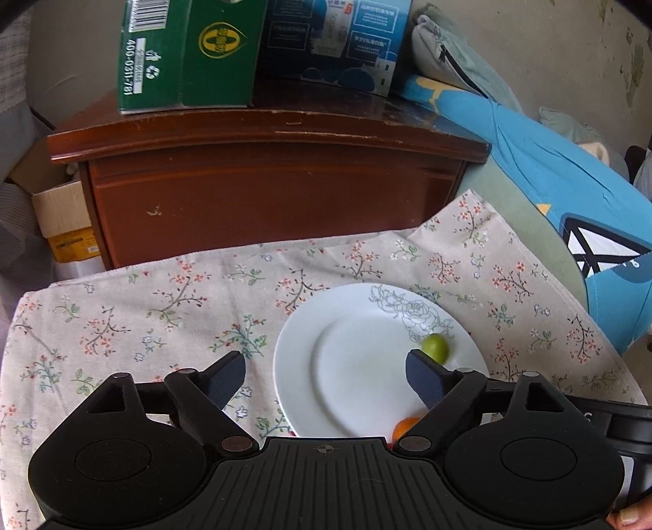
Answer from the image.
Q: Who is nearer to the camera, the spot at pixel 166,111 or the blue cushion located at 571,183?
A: The spot at pixel 166,111 is closer.
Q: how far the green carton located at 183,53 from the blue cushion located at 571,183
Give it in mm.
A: Looks like 388 millimeters.
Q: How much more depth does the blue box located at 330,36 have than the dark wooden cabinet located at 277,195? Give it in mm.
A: I'd say 69 millimeters.
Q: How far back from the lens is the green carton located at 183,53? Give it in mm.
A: It's roughly 160 millimeters from the lens.
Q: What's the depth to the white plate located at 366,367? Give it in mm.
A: Roughly 258 millimeters from the viewpoint.
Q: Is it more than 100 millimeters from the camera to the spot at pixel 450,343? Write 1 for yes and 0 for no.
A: 1
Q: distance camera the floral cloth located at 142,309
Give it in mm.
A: Approximately 253 millimeters.
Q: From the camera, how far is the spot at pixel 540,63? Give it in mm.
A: Maybe 635 millimeters.
